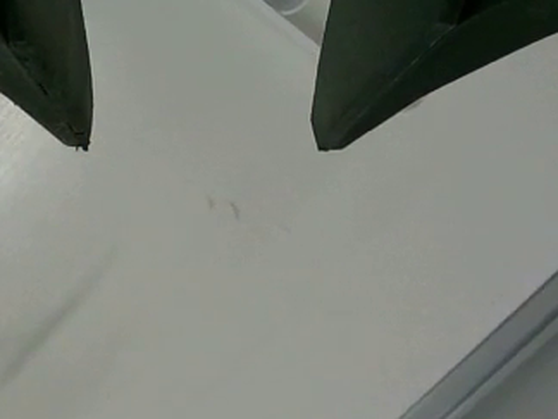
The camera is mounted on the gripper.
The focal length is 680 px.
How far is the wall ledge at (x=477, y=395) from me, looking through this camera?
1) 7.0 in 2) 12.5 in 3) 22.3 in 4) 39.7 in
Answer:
3) 22.3 in
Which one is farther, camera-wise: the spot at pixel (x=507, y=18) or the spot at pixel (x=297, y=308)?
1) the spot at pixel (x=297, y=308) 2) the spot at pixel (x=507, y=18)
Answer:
1) the spot at pixel (x=297, y=308)
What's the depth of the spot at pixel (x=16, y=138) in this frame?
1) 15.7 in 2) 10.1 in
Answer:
1) 15.7 in
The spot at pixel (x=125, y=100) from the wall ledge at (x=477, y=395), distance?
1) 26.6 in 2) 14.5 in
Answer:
2) 14.5 in
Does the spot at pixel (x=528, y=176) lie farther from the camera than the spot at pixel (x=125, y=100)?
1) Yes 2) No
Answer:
1) Yes
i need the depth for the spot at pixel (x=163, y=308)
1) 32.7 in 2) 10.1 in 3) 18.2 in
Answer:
3) 18.2 in
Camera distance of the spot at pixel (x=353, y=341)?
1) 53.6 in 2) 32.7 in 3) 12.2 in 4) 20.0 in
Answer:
4) 20.0 in
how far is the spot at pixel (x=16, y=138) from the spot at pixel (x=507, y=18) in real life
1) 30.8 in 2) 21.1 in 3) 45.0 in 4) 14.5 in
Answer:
4) 14.5 in
